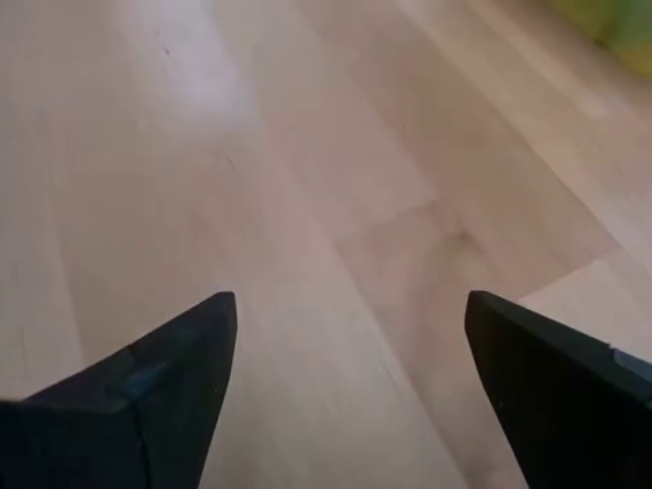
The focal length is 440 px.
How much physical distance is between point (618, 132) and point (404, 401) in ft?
0.49

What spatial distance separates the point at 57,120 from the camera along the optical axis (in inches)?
7.65

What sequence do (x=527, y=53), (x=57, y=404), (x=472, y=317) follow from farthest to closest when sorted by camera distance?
(x=527, y=53) > (x=472, y=317) > (x=57, y=404)

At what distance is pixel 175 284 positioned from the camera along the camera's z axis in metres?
0.15

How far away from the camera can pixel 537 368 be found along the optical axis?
0.08m

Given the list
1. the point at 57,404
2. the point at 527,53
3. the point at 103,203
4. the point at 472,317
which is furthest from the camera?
the point at 527,53

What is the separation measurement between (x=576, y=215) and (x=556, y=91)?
6.8 centimetres

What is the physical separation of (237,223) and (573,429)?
0.13m

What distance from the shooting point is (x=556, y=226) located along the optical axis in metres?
0.17

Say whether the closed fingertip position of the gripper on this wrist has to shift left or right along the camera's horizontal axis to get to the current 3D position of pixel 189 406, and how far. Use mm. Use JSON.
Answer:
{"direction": "left", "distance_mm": 31}

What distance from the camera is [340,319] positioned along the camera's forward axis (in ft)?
0.49

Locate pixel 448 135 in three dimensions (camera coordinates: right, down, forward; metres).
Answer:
(0.053, -0.047, 0.190)

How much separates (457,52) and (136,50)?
0.527 feet

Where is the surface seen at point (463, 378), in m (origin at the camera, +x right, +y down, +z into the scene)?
(0.043, 0.042, 0.140)

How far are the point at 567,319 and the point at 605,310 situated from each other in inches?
0.55

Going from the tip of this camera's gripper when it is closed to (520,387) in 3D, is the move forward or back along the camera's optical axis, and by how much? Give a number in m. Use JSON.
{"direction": "back", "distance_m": 0.026}

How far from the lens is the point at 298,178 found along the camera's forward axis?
0.18 metres

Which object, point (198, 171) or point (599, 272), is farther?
point (198, 171)

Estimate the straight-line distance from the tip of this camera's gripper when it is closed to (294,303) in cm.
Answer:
4.6

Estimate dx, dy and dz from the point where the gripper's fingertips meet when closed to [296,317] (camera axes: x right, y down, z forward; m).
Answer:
(-0.016, 0.006, 0.040)

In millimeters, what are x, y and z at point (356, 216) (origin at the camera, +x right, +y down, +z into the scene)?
(12, -11, 170)

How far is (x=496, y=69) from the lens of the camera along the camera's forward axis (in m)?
0.21

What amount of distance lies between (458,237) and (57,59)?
0.21 m

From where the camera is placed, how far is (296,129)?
19.2 cm

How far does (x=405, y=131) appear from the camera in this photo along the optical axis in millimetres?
191

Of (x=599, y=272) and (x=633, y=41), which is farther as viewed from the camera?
(x=633, y=41)
